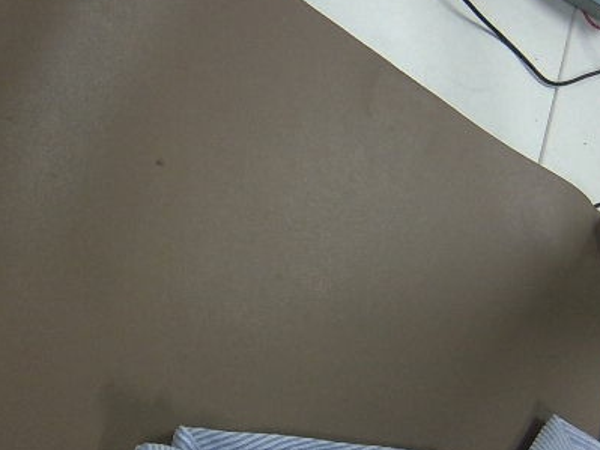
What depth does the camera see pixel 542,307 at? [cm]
Approximately 38.3 cm.
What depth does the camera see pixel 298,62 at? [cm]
Approximately 34.1 cm.
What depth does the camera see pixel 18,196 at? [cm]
Approximately 25.7 cm.
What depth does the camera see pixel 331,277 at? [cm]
Approximately 32.0 cm.
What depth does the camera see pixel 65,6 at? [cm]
Approximately 28.5 cm.
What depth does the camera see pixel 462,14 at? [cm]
Approximately 57.0 cm.
